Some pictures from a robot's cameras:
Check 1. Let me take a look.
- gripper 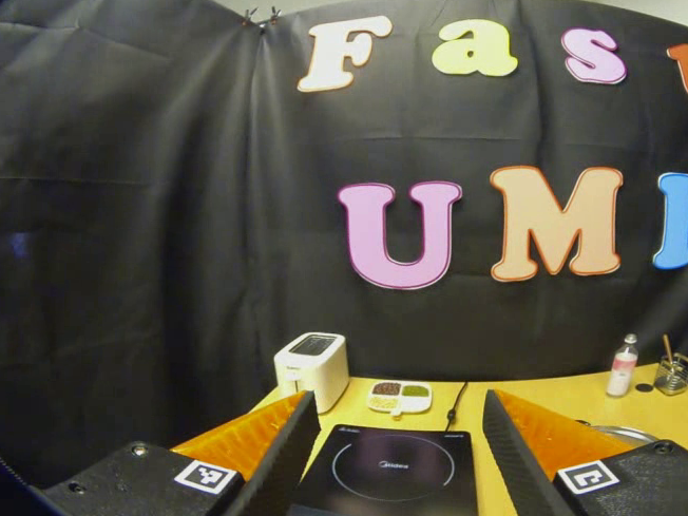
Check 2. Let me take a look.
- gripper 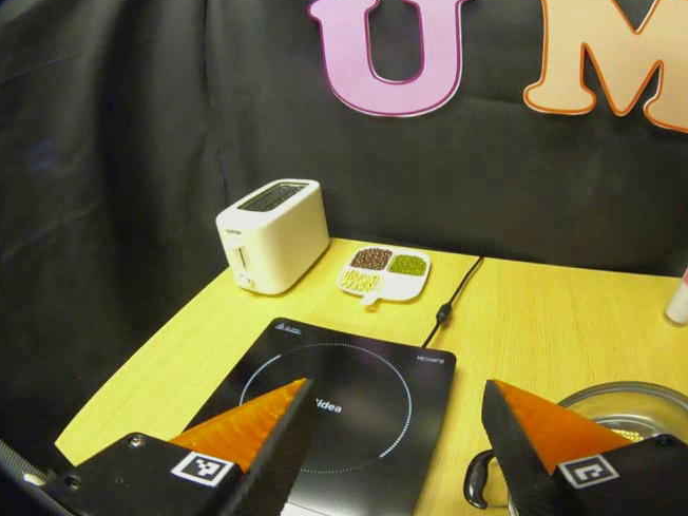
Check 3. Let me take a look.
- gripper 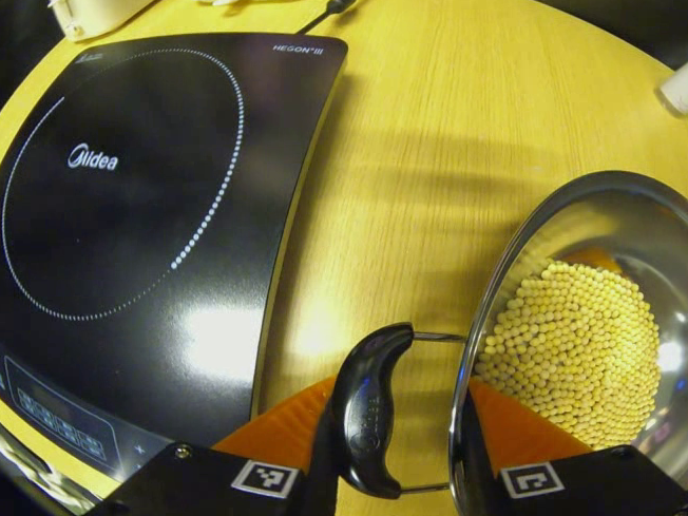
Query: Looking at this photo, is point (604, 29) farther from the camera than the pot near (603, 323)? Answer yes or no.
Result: yes
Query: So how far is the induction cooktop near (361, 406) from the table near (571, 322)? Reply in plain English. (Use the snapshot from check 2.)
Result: Roughly 36 cm in a straight line.
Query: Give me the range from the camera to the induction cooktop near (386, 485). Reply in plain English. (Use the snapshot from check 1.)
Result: 39 cm, roughly.
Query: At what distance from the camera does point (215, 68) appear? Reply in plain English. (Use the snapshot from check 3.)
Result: It's 17 cm away.
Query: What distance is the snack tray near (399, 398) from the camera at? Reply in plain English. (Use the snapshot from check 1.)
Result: It's about 74 cm away.
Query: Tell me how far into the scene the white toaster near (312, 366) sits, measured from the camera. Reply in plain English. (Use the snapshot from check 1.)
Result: The depth is 68 cm.
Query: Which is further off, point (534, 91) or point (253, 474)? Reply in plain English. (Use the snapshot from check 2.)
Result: Point (534, 91) is further away.
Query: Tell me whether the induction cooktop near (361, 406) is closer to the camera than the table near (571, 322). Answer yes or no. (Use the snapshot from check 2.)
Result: yes
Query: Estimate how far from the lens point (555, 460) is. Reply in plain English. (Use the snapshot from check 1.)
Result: Around 7 cm.
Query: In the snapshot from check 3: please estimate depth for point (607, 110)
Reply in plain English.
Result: I'd estimate 23 cm.
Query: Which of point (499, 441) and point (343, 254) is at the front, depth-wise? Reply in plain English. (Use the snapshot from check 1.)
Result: Point (499, 441) is in front.
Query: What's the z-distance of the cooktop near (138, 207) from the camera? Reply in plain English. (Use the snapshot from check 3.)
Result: 15 cm or so.
